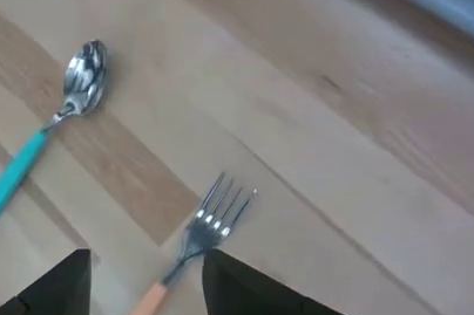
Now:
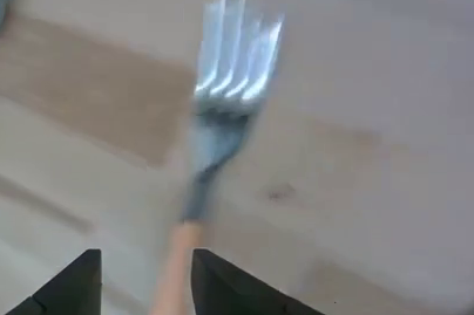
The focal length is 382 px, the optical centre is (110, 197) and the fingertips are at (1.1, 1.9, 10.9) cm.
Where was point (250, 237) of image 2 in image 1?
[194, 309]
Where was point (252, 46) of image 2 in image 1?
[227, 209]
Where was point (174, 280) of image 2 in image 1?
out of view
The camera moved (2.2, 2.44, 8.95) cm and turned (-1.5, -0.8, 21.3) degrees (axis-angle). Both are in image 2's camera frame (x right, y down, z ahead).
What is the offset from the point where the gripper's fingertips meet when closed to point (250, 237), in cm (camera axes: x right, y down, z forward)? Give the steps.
Same point in image 1: (194, 309)
Lens distortion: small
Corrected for the turn = (194, 309) rotated by (1.5, 0.8, -21.3) degrees = (232, 260)
Shift in y = 260 − 237 = 23 px
Pixels from centre = 260 − 197 = 63 px
Depth = (focal length × move down − pixels from centre × move ahead) ÷ shift = (382 × 2.44 − 63 × 8.95) ÷ 23 = (932.08 − 563.85) ÷ 23 = 368.23 ÷ 23 = 16.0 cm
Right of the camera = (x − centre x) × depth ÷ focal length = (250 − 110) × 16.0 ÷ 382 = 5.9 cm
Down from the camera = (y − centre y) × depth ÷ focal length = (237 − 197) × 16.0 ÷ 382 = 1.7 cm
Offset = (right, down, depth) − fingertips = (5.9, 1.7, 16.0) − (1.1, 1.9, 10.9) = (4.8, -0.2, 5.1) cm
Would the fingertips close on that exact spot? no
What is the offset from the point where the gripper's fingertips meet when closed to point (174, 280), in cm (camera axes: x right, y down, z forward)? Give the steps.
Same point in image 1: out of view, so can't triangulate
Depth ≈ 19.2 cm
Right of the camera = (x − centre x) × depth ÷ focal length = (174 − 110) × 19.2 ÷ 382 = 3.2 cm
Down from the camera = (y − centre y) × depth ÷ focal length = (280 − 197) × 19.2 ÷ 382 = 4.2 cm
Offset = (right, down, depth) − fingertips = (3.2, 4.2, 19.2) − (1.1, 1.9, 10.9) = (2.1, 2.3, 8.3) cm
Would the fingertips close on that exact spot? no
